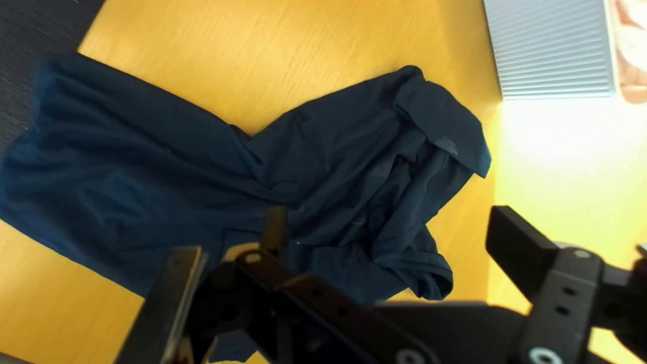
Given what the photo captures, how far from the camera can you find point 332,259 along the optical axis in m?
0.461

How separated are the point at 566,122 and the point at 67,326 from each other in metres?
0.667

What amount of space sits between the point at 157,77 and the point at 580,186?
1.868ft

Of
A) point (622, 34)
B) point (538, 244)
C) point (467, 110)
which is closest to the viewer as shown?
point (538, 244)

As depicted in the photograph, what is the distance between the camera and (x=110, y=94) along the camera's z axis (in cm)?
38.1

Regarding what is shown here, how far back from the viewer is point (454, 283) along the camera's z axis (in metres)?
0.507

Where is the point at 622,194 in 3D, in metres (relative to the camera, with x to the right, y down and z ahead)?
(0.436, 0.016, 0.545)

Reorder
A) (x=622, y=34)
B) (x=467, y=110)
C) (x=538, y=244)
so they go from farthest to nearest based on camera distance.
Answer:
(x=467, y=110) → (x=622, y=34) → (x=538, y=244)

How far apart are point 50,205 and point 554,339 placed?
44.2cm

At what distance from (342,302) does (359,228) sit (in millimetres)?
381

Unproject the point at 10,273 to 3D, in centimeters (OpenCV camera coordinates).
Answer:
(-33.0, 9.4, 38.9)

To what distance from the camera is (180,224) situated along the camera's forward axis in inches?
15.96

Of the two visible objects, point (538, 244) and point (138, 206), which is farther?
point (138, 206)

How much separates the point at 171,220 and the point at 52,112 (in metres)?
0.157

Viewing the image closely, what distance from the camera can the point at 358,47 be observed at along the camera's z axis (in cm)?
43.8

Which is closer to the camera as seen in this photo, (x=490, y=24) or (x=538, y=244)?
(x=538, y=244)

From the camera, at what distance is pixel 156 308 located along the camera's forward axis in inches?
3.51

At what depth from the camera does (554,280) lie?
3.69 inches

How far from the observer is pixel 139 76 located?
0.393m

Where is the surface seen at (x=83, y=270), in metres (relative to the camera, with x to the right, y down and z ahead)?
(-0.263, 0.094, 0.403)

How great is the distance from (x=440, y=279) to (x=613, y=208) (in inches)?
11.54

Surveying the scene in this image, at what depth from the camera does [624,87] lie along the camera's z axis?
35.2 centimetres

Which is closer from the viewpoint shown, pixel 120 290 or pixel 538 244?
pixel 538 244
